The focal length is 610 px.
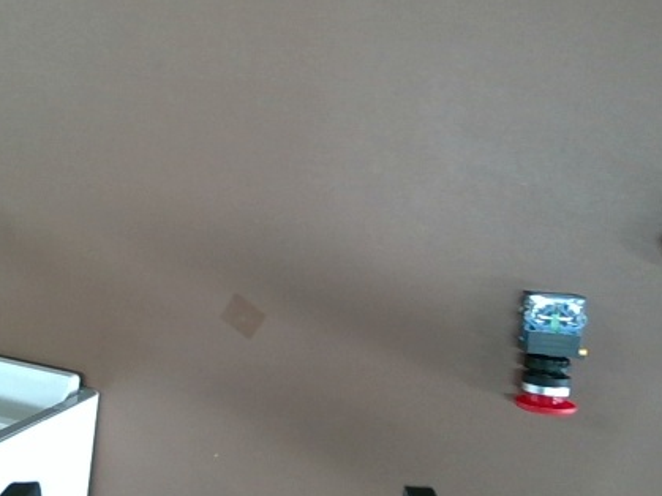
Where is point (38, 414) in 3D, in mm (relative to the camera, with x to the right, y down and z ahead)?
(-212, 121, 419)

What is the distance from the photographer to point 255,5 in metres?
0.446

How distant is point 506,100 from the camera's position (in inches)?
16.70

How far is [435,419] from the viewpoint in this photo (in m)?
0.444

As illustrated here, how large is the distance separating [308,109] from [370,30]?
68 millimetres

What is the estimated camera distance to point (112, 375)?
48.2 cm

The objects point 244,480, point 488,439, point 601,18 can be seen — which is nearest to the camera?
point 601,18

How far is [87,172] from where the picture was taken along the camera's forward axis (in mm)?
475

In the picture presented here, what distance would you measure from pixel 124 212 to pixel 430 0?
27.2 centimetres

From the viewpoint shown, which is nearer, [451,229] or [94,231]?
[451,229]

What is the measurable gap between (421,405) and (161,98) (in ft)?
0.982

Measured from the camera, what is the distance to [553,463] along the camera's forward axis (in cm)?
43.4

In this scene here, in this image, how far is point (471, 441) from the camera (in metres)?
0.441

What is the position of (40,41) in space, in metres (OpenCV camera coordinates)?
(-0.233, -0.166, 0.474)

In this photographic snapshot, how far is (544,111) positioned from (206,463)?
358 mm

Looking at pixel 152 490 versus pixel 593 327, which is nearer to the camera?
pixel 593 327

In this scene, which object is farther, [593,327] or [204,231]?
[204,231]

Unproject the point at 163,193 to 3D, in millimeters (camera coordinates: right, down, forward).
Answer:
(-130, -42, 466)

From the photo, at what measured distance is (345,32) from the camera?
17.23 inches

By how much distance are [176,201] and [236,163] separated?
0.056m

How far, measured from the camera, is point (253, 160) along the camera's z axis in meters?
0.453

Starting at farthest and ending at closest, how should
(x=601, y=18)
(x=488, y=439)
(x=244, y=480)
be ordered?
(x=244, y=480), (x=488, y=439), (x=601, y=18)

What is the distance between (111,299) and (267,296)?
0.131 meters
